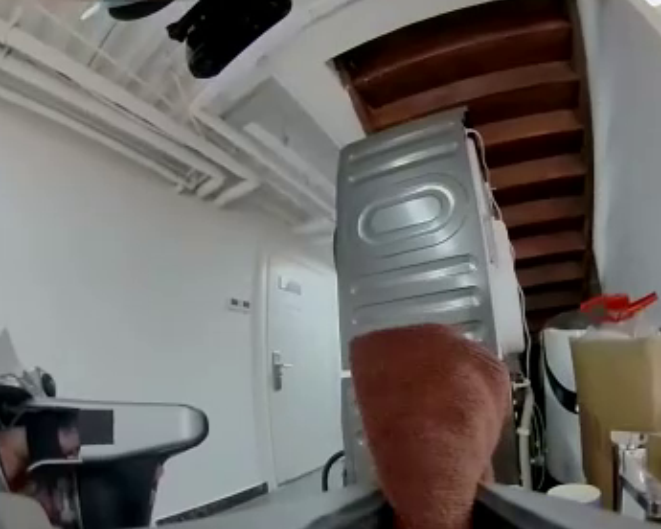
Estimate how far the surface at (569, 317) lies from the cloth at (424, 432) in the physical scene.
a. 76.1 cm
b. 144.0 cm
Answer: b
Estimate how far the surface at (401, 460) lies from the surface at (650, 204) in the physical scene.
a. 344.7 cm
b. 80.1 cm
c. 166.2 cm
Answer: c
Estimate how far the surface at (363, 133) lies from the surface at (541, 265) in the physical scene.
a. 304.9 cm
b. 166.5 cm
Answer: b
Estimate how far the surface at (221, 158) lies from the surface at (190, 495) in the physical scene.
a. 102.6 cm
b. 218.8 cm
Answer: b
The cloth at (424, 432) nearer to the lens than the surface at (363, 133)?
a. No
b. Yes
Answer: b
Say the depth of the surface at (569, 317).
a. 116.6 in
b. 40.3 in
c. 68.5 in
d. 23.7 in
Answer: b
